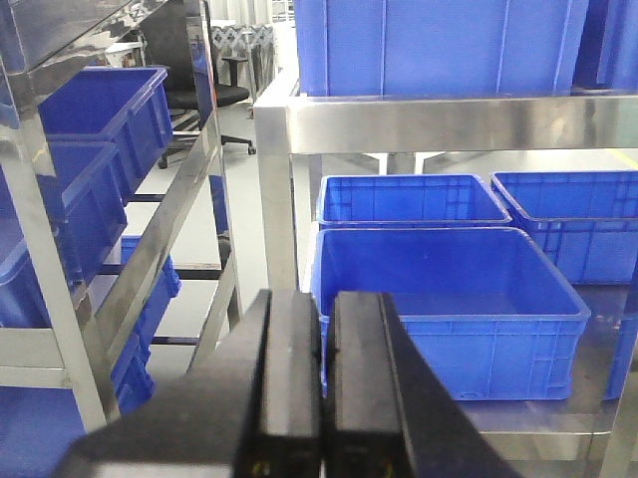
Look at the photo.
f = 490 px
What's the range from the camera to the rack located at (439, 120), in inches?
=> 21.8
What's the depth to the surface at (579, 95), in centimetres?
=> 54.9
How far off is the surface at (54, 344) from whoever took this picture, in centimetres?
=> 67.0
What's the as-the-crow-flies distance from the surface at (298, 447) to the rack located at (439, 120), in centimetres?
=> 52.2
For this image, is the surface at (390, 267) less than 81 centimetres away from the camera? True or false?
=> false
